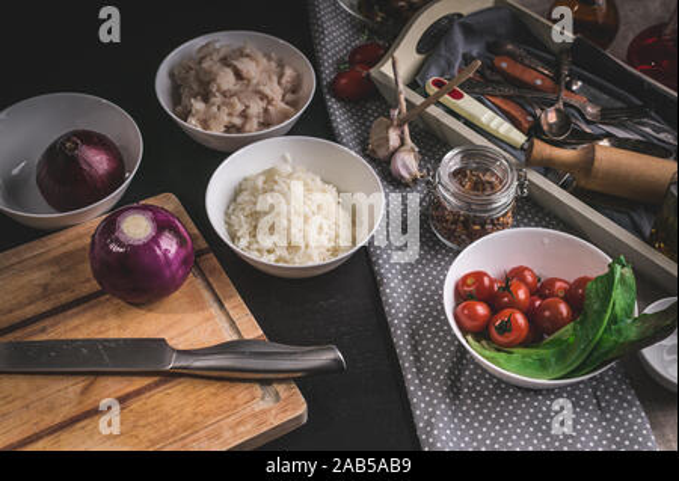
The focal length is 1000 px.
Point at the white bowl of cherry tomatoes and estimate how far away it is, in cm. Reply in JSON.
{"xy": [521, 293], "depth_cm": 76.7}
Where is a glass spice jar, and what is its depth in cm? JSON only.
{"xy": [474, 195], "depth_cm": 79.6}
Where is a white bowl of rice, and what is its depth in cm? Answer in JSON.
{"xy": [294, 205], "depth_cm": 80.7}
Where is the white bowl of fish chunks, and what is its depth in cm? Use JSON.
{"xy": [236, 88], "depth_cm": 87.2}
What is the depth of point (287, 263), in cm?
79.7
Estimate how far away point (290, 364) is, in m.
0.744
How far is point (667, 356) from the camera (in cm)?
72.7
